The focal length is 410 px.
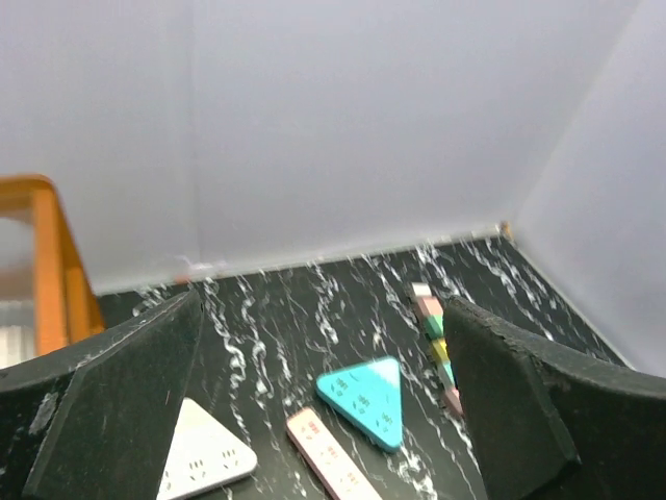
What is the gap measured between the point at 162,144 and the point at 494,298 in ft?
2.305

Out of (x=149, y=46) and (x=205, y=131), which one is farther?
(x=205, y=131)

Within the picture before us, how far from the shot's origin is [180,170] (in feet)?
2.183

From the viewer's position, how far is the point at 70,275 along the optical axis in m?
0.547

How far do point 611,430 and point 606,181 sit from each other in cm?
94.5

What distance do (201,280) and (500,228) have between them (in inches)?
30.02

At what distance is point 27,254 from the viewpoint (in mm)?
478

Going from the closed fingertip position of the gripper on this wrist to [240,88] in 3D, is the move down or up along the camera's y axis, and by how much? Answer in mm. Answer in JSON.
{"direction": "up", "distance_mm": 267}

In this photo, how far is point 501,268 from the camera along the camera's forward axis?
0.935 meters

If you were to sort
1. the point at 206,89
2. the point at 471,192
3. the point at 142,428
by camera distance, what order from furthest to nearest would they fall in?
the point at 471,192 → the point at 206,89 → the point at 142,428

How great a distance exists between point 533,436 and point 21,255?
56.2cm

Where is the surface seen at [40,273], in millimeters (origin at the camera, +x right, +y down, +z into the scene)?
(-271, 20, 384)

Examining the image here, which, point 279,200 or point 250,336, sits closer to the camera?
point 250,336

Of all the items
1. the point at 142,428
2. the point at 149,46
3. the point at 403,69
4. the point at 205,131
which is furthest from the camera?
the point at 403,69

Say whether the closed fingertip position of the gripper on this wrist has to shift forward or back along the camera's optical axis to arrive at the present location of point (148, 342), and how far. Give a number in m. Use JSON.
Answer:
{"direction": "back", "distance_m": 0.043}

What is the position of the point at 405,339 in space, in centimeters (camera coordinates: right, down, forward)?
(14.7, 15.8, 75.1)

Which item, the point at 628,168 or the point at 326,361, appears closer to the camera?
the point at 326,361

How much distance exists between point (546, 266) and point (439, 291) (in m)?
0.330

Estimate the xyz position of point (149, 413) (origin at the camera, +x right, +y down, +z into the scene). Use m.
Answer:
(-0.047, 0.042, 0.107)

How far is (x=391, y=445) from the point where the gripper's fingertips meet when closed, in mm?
502

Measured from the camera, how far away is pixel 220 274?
0.808m

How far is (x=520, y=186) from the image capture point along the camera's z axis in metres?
0.986

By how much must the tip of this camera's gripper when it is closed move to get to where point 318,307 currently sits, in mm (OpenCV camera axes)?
(-10, 85, 629)

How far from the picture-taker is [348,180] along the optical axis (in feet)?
2.614

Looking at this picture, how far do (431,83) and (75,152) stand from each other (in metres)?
0.587

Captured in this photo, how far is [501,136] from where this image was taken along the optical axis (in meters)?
0.854

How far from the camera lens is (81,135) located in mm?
579
